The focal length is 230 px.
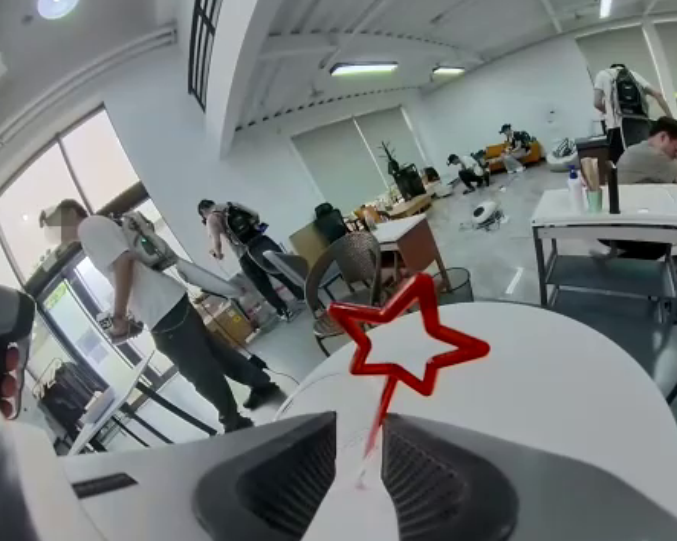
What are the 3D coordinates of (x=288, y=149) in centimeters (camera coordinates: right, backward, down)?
(-91.7, -394.4, -217.2)

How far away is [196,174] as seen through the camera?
3301mm

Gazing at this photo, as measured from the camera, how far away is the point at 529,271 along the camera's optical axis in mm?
1589

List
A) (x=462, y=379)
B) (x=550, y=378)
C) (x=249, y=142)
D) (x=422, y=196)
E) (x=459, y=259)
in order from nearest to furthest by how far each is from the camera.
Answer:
(x=550, y=378) → (x=462, y=379) → (x=459, y=259) → (x=249, y=142) → (x=422, y=196)

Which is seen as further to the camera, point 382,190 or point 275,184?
point 382,190

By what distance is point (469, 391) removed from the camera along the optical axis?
224mm

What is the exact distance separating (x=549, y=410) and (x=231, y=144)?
4.140 meters

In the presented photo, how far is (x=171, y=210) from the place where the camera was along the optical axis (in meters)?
3.191

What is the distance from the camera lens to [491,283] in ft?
5.711

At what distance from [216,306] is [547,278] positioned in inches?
135.78

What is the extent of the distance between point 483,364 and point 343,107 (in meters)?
5.373

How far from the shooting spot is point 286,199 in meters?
3.963

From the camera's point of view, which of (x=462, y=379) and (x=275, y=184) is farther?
(x=275, y=184)

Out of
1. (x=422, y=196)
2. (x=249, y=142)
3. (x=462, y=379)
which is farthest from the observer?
(x=422, y=196)

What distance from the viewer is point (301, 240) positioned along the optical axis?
12.988 feet

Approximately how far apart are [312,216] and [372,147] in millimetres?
2169

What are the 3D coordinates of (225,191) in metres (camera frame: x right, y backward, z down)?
(-1.809, -3.518, -1.278)

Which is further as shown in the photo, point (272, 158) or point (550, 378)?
point (272, 158)

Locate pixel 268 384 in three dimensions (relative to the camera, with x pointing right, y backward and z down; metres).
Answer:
(-0.651, -1.882, 1.002)

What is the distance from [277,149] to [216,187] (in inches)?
48.51

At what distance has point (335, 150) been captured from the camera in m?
4.412

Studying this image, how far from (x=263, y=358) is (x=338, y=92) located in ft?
15.156

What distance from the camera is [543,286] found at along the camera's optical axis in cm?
87.2
